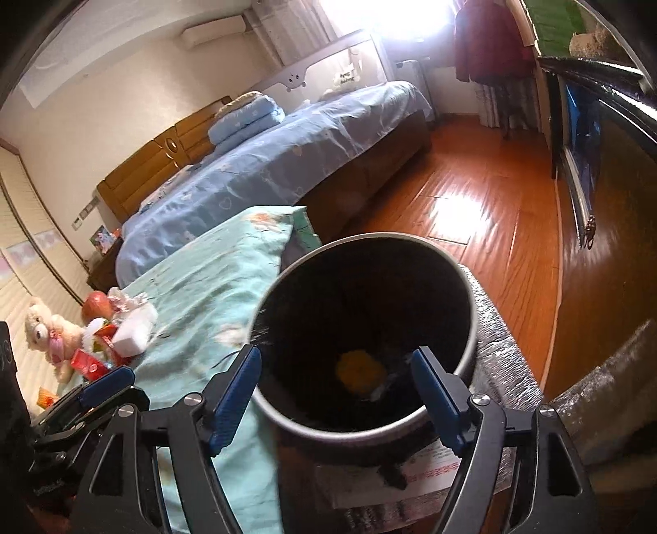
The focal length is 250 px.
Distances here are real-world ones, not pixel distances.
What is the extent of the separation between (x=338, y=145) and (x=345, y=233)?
1.274ft

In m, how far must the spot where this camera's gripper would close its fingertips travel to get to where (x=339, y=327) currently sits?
0.17

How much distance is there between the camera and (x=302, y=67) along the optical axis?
151.3cm

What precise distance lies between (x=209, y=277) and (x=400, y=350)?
0.836ft

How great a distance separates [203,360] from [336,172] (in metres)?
0.89

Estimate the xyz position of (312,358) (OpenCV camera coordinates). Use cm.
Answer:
(-2.4, 8.6, 27.7)

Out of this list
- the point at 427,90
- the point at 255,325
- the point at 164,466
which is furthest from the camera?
the point at 427,90

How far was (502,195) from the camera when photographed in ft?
2.99

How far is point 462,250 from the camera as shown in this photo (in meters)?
0.80

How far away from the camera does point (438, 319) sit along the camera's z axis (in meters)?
0.24

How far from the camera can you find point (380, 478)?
0.16 metres

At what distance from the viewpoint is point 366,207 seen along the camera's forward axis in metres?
1.19

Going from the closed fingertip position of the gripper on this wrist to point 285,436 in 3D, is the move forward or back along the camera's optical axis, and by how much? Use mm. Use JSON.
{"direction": "forward", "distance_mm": 39}

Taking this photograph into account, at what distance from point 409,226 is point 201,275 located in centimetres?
86.5

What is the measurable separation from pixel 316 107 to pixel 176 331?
5.697ft

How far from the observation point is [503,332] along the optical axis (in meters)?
0.35

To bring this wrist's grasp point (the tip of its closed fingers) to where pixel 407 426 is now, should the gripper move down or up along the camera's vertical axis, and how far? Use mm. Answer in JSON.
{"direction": "down", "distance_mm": 48}

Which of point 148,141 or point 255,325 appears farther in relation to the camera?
point 148,141

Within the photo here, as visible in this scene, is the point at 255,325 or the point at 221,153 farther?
the point at 221,153

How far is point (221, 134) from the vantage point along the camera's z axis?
1.45 metres

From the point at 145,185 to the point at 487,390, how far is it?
9.209 ft

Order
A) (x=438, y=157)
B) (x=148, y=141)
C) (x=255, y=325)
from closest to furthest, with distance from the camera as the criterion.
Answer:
(x=255, y=325) → (x=438, y=157) → (x=148, y=141)

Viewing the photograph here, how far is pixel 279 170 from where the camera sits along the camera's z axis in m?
0.73

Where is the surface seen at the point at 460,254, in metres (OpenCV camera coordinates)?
(0.436, -0.097, 0.792)

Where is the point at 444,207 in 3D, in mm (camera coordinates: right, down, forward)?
(479, -326, 994)

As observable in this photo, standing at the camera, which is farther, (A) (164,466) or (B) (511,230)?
(B) (511,230)

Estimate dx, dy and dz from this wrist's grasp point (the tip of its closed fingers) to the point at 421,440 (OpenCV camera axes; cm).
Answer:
(6.0, 7.4, 1.6)
